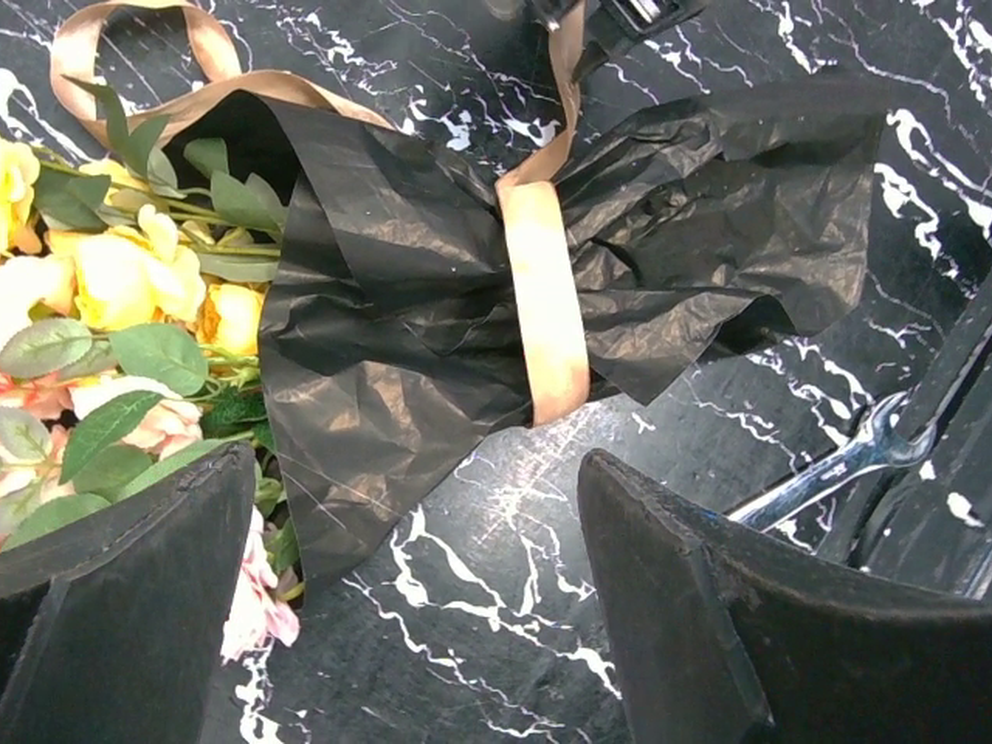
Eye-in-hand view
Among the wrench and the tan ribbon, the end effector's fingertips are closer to the tan ribbon.
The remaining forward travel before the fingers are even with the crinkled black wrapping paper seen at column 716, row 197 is 0.205 meters.
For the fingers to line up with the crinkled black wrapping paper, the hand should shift 0.151 meters to the right.
